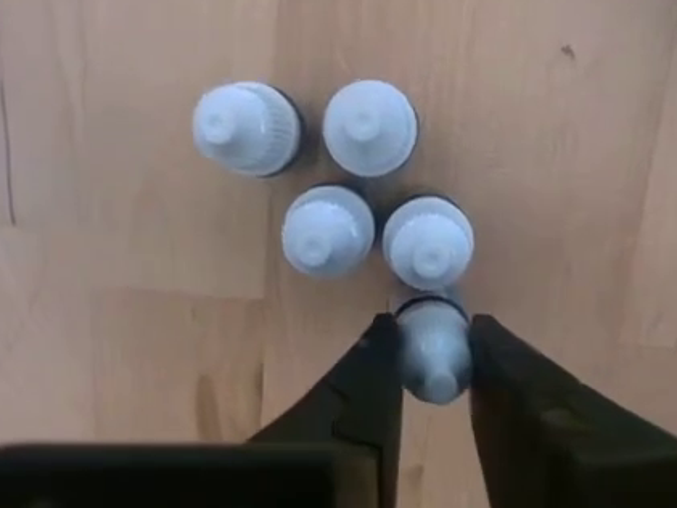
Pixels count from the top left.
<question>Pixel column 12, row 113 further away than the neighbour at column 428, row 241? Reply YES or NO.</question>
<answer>YES</answer>
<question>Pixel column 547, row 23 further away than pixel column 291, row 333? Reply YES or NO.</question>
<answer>NO</answer>
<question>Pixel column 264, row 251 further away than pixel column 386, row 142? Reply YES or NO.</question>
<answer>YES</answer>
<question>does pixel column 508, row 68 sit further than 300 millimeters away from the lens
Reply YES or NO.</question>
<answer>NO</answer>
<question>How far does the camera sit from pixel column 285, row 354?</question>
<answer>~141 millimeters</answer>
